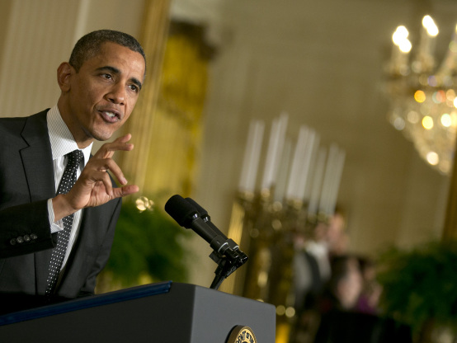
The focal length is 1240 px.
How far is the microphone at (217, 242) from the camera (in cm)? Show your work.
Edge pixels: (166, 202), (232, 273)
True size across the line of sight: about 20.0 cm
Apparent size = sqrt((232 - 166)^2 + (273 - 202)^2) = 97 px
Depth = focal length * true size / apparent size = 1240 * 20.0 / 97 = 255.7 cm
